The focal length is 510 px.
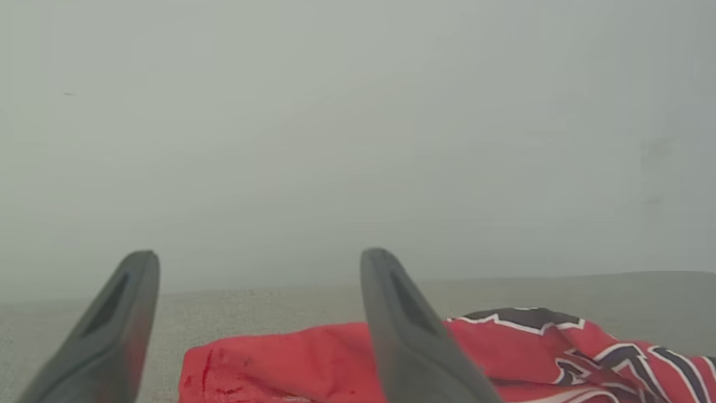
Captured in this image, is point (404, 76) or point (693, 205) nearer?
point (404, 76)

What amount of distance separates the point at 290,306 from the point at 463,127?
38.3 centimetres

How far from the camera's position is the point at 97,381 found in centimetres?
6.8

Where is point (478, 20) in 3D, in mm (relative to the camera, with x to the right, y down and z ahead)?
(148, -226, 680)

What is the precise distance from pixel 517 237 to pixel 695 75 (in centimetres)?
35.0

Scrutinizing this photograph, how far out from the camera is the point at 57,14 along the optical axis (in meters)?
0.513

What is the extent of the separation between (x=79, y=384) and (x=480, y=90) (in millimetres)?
699

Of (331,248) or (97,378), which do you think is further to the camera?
(331,248)

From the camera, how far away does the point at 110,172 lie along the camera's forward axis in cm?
58.3

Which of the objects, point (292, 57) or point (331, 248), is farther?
point (331, 248)

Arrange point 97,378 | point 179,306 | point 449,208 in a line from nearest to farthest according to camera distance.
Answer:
point 97,378, point 179,306, point 449,208

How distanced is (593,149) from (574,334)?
0.586 meters

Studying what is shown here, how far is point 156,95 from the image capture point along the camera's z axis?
574mm

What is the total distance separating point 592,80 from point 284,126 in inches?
17.34

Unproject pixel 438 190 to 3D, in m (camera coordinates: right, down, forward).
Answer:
(0.109, -0.015, 0.741)

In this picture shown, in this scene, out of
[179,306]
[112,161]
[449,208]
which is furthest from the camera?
[449,208]

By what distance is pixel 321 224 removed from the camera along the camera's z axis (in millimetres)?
698

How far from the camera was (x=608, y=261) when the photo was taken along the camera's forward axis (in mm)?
894

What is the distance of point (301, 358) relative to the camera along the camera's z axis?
0.328 m

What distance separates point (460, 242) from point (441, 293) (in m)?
0.267

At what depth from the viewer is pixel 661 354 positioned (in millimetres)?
274

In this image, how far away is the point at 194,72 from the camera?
581 millimetres

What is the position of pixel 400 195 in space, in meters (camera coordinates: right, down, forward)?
(0.057, -0.008, 0.725)
